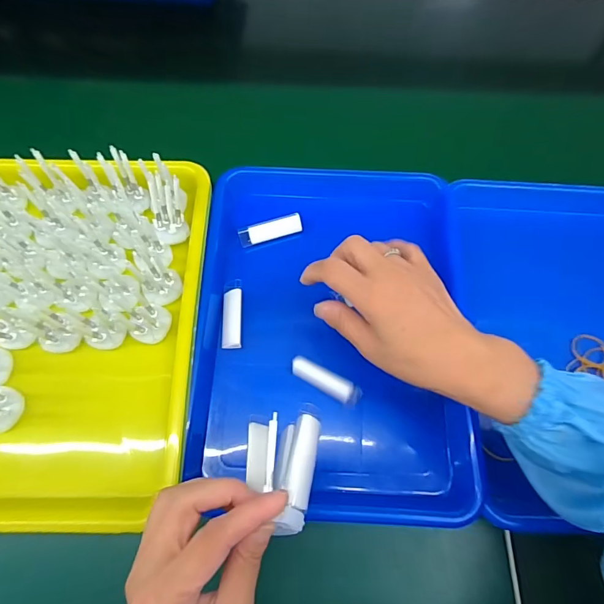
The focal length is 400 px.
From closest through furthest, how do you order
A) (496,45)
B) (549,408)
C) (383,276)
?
(549,408) → (383,276) → (496,45)

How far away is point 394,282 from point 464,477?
0.18 metres

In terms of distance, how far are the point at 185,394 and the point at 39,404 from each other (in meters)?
0.15

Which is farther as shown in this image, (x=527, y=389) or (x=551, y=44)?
(x=551, y=44)

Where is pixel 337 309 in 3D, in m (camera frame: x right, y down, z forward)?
(0.027, 0.006, 0.303)

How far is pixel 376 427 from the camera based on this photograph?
1.213 ft

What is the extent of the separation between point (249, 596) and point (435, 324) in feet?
0.63

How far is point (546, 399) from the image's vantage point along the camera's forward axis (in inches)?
9.43

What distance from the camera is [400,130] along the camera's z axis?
70.60 inches

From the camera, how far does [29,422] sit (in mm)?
367

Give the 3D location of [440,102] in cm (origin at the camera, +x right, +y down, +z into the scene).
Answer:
(61.1, -87.8, 176.8)

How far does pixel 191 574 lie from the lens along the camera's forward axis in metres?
0.20

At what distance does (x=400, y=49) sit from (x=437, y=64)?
0.25 meters

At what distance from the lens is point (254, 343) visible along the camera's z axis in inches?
15.31

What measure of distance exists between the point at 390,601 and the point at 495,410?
0.24 meters

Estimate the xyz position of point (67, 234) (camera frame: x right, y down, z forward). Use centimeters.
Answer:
(-23.5, -6.7, 40.2)

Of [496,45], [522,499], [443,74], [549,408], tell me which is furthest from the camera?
[443,74]

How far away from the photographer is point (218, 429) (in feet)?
1.16

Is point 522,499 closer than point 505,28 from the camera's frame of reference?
Yes

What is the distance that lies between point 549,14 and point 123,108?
147.1cm

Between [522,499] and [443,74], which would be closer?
[522,499]

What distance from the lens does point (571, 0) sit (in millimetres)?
1329

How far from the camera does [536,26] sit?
4.790ft
